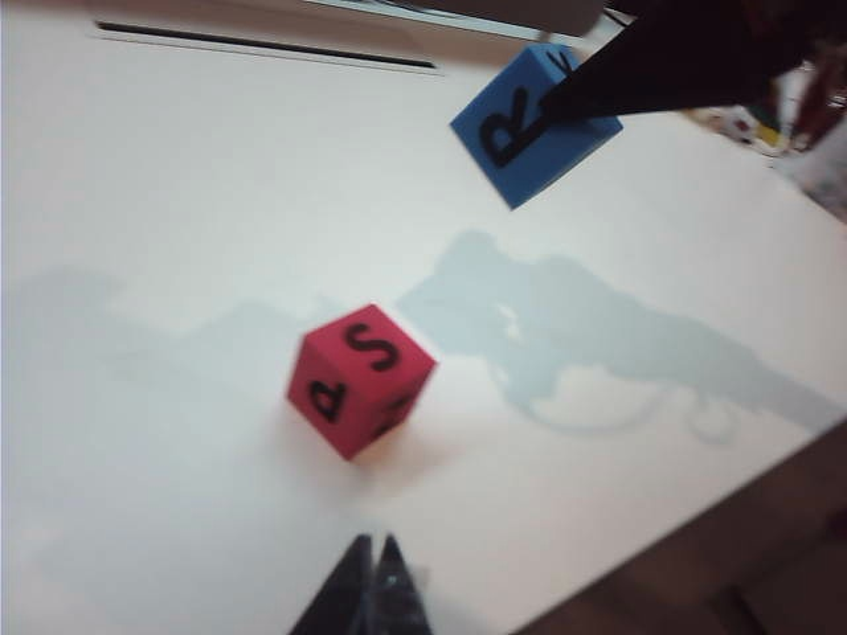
Estimate the red block's real width, not how big it looks in the image. Reply in plain English.
Answer:
Something like 7.0 cm.
